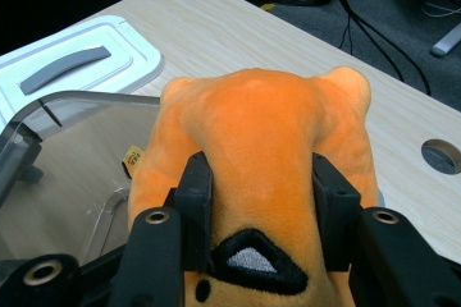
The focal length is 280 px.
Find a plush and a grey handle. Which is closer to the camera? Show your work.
Plush: at (256, 117), depth ≈ 8.5 cm
Grey handle: at (83, 56), depth ≈ 39.3 cm
Comparison: 8.5 < 39.3
Closer to the camera: plush
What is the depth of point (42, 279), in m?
0.055
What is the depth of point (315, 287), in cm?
7.0
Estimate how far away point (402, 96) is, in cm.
37.9
